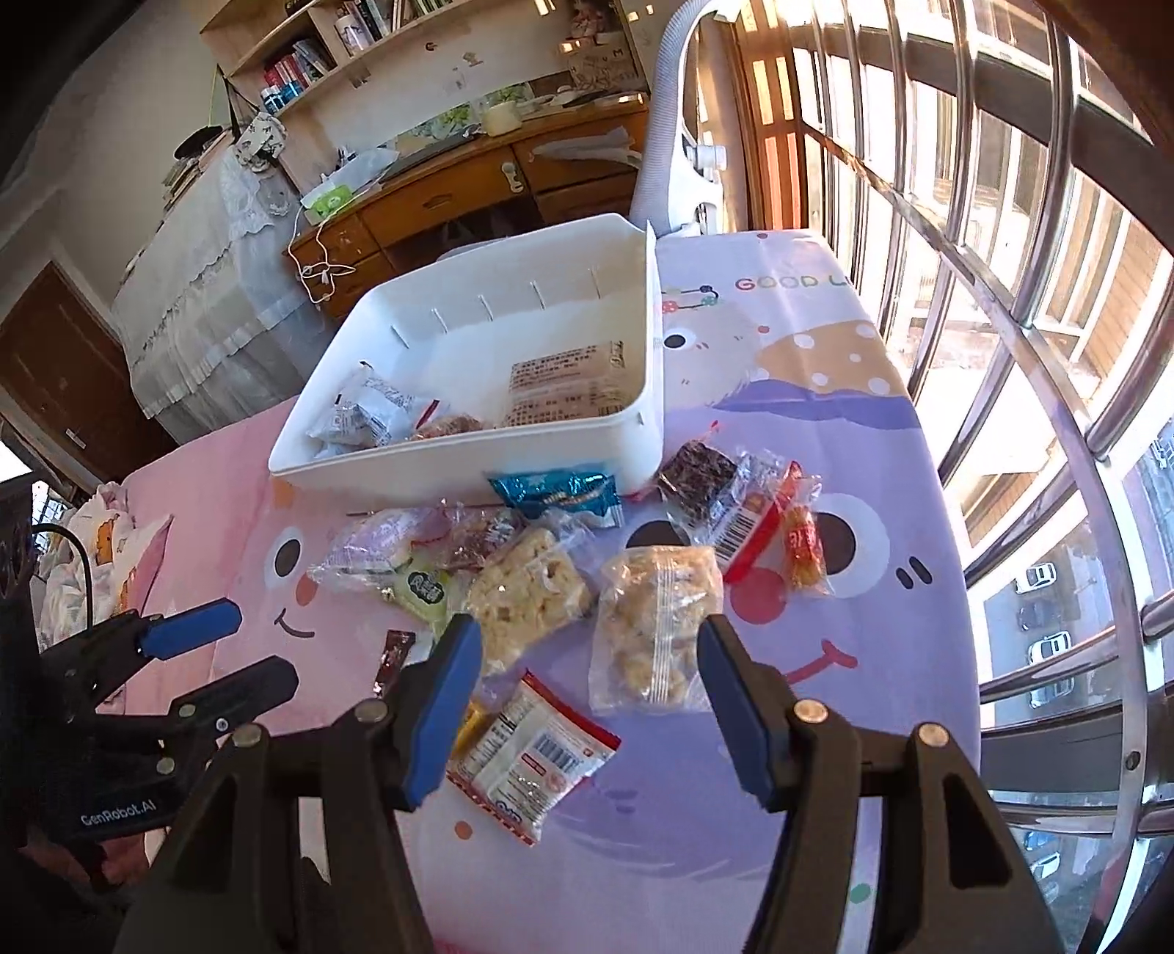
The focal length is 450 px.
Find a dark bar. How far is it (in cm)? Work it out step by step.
Location: (695, 472)
Edges: (674, 506), (715, 449)
Size in pixels = √((715 − 674)² + (506 − 449)²) = 70 px
True size ≈ 4.4 cm
Depth = focal length × true size / size in pixels = 450 × 4.4 / 70 = 28.3 cm
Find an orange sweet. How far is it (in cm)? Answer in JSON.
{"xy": [800, 541], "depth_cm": 22.4}
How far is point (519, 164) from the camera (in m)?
0.855
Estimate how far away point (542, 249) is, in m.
0.368
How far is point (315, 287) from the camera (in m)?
1.132
